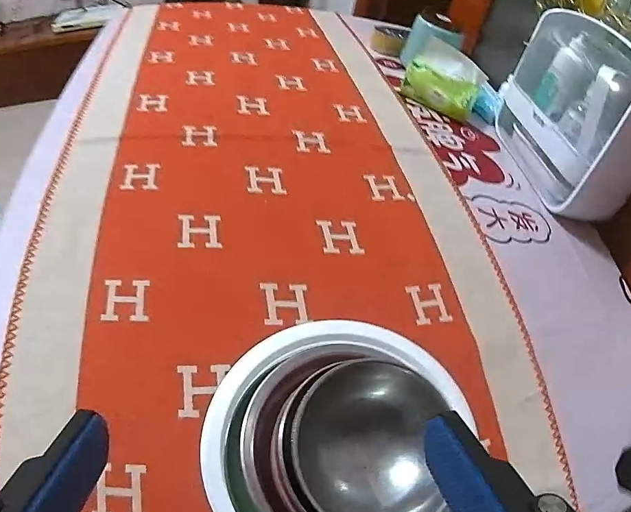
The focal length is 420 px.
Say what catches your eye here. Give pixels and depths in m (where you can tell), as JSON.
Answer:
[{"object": "worktop", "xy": [574, 317], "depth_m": 0.464}, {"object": "white plate", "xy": [216, 465]}, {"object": "steel bowl", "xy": [375, 454], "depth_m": 0.225}, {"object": "orange runner", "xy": [265, 221], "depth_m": 0.445}]

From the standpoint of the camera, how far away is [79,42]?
156.3 cm

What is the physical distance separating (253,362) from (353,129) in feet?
1.318

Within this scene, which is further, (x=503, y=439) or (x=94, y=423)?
(x=503, y=439)

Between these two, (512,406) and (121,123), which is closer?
(512,406)

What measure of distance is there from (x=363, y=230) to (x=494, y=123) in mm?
443

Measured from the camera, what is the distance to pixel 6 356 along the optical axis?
28.7cm

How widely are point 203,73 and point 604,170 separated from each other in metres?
0.631

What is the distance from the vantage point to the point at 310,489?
0.197 meters

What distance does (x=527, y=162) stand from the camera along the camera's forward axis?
2.068 feet

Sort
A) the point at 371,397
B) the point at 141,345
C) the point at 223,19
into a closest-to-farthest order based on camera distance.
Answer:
the point at 371,397, the point at 141,345, the point at 223,19

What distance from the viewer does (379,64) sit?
2.599 ft

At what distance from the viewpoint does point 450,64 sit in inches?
26.78

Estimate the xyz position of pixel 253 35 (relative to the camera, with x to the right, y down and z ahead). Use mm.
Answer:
(-113, -455, 778)

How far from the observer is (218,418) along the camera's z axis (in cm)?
28.4

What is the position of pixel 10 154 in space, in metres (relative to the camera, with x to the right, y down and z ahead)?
(-1.317, -0.493, 1.476)

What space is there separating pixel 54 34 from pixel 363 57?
161.4 cm

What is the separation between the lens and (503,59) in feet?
2.833
